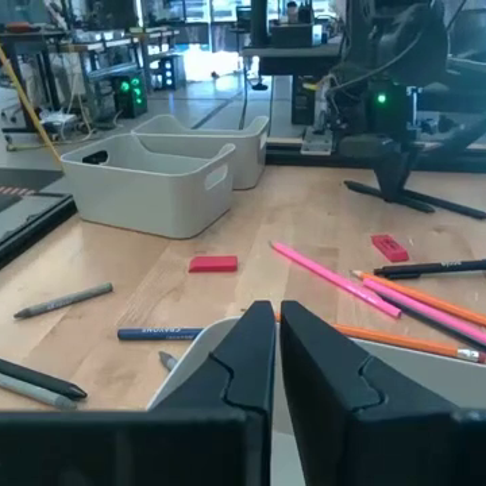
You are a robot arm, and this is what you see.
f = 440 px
Compared with the spot now at the image centre, does the blue crayon slip out of the picture later or earlier when the camera turns left?

Later.

I want a half-size crop that includes the blue crayon. Which half do I discard, right or left?

Right.

